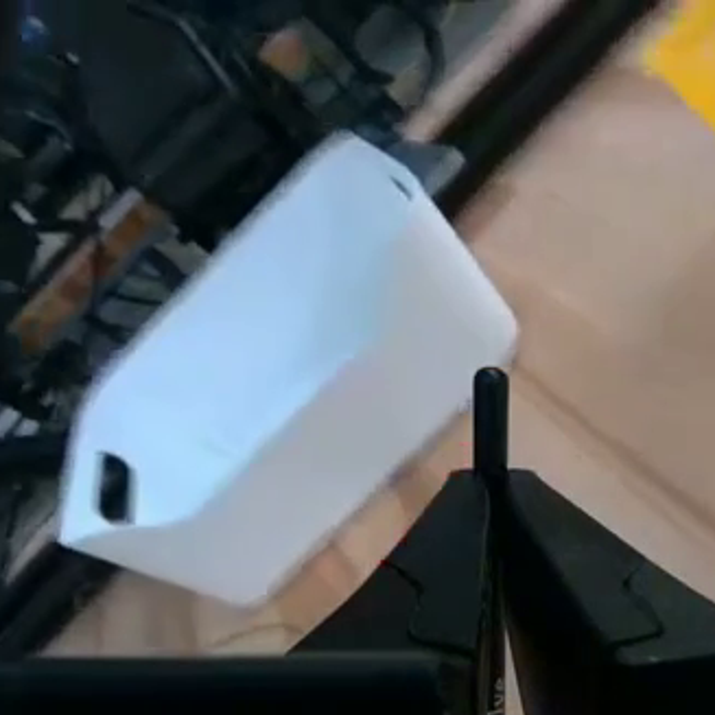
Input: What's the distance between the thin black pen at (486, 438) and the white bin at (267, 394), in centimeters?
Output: 30.0 cm
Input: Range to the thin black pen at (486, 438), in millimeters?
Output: 106 mm
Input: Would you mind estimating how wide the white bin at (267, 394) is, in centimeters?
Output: 18.0 cm
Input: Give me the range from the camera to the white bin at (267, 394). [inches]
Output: 15.3 in
